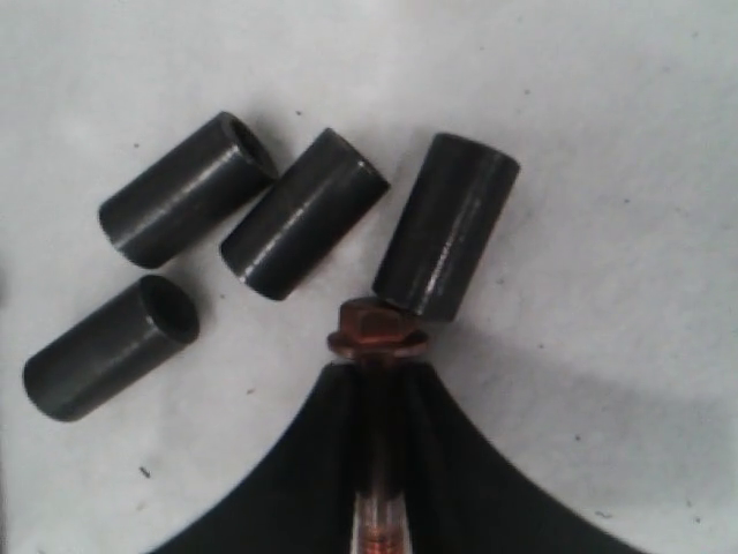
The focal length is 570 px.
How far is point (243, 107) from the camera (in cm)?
12.5
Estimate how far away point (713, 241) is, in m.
0.11
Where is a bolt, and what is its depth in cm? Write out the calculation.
Position in the image: (379, 332)
Opposite edges: (337, 329), (421, 329)
Span in pixels = 421 - 337 = 84 px
True span ≈ 1.6 cm
Depth = focal length · true span / span in pixels = 570 · 1.6 / 84 = 10.9 cm
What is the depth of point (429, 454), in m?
0.08
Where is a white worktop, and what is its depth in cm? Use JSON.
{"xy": [623, 173], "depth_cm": 11.5}
